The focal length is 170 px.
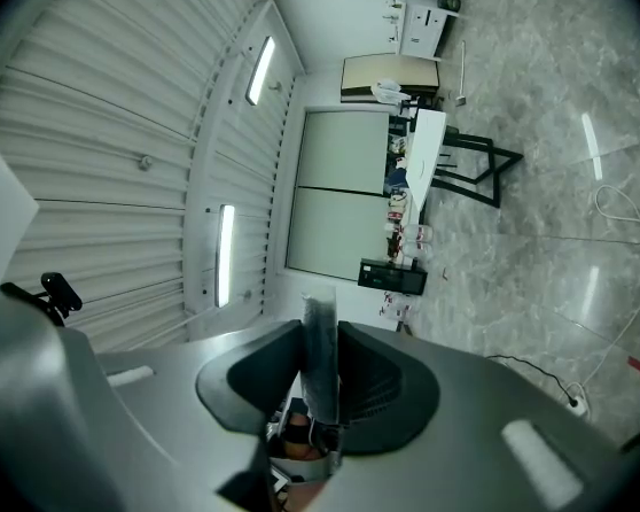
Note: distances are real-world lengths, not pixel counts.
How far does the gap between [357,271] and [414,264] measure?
1.17 meters

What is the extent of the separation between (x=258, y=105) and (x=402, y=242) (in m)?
3.52

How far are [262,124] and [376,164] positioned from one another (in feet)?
7.77

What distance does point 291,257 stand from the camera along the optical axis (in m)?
3.96

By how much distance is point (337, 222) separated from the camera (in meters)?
3.60

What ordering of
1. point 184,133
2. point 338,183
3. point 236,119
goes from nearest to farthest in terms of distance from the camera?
1. point 184,133
2. point 236,119
3. point 338,183

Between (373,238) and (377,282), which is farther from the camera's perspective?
(373,238)

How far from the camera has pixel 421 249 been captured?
8.379 feet

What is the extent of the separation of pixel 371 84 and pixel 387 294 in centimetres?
411.5

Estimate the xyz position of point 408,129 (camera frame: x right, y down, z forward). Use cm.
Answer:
(187.7, -262.5, 283.0)

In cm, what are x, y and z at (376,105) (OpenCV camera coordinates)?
(119.4, -313.0, 274.8)

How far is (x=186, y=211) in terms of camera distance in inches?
62.36

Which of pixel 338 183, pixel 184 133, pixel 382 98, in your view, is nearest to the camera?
pixel 184 133

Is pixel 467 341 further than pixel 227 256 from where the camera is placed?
No

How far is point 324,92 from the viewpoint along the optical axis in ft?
9.66

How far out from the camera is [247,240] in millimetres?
2922

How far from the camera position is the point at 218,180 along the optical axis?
197.0 cm

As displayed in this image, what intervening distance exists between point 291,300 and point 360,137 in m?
3.91

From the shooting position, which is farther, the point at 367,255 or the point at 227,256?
the point at 367,255

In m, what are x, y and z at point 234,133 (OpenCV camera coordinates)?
(-1.224, -1.702, 1.957)

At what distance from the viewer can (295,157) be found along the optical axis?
3.37 meters

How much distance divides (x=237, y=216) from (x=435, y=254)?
3156 millimetres

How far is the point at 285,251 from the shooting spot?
3810 millimetres
